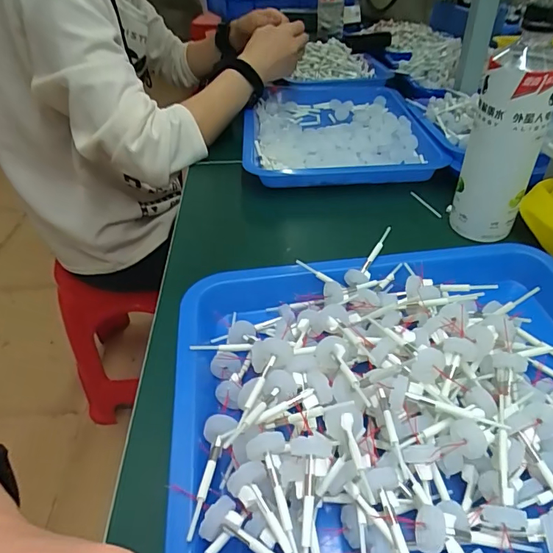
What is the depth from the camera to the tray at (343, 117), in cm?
67.0
